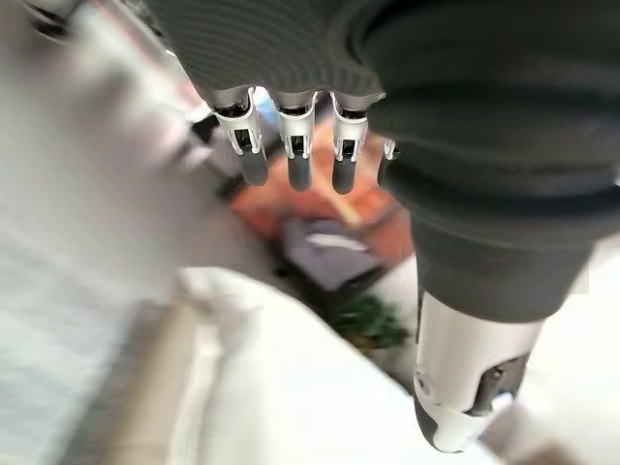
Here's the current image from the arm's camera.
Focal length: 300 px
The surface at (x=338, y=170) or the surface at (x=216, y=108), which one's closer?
surface at (x=216, y=108)
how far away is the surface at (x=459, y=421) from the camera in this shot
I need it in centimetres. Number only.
7.6
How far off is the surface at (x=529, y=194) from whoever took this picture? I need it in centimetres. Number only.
4.9
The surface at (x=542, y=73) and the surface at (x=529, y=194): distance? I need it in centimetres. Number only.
1.8
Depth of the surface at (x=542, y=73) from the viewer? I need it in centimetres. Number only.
4.1
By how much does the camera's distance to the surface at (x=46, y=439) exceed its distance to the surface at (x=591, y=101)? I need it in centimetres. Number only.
49.5
